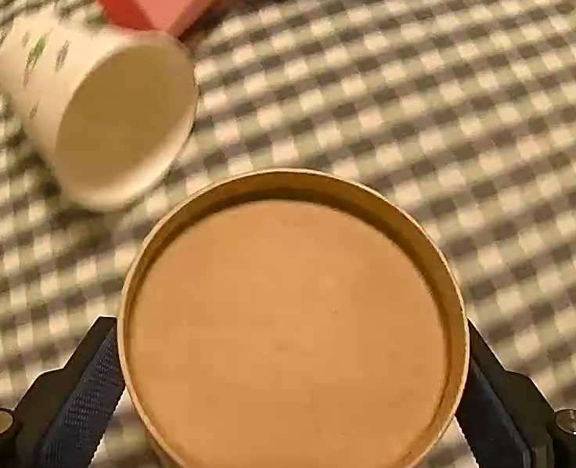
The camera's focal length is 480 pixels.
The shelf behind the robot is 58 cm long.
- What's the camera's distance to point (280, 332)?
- 97 mm
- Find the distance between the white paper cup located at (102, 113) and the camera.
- 163 mm
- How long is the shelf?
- 58 cm
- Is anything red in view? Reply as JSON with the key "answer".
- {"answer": "yes"}
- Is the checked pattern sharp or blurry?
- Blurry
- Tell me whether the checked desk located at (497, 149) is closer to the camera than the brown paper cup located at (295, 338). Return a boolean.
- False
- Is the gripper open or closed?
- Partly open, around a cup
